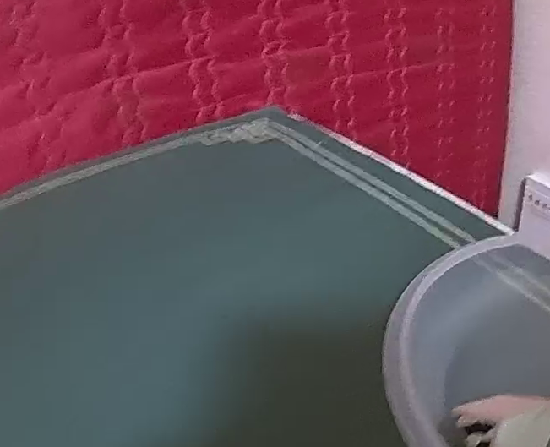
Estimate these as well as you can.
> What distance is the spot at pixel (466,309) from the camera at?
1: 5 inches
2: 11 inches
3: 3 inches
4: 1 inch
2: 11 inches
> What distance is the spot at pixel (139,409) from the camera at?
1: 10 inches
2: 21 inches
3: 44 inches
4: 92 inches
1: 10 inches
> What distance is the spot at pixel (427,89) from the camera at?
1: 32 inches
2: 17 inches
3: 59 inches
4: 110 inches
1: 32 inches
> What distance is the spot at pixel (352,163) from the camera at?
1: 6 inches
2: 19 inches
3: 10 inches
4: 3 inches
2: 19 inches
